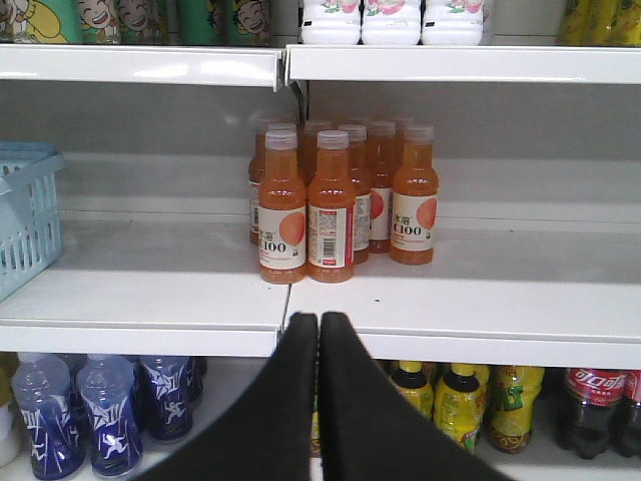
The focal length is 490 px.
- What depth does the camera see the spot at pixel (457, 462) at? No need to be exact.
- about 6 cm
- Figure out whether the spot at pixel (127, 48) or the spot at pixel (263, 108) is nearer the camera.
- the spot at pixel (127, 48)
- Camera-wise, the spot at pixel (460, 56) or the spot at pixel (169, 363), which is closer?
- the spot at pixel (460, 56)
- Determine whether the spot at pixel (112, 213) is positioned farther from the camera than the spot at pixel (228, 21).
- yes
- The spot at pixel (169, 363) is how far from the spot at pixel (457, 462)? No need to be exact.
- about 75 cm
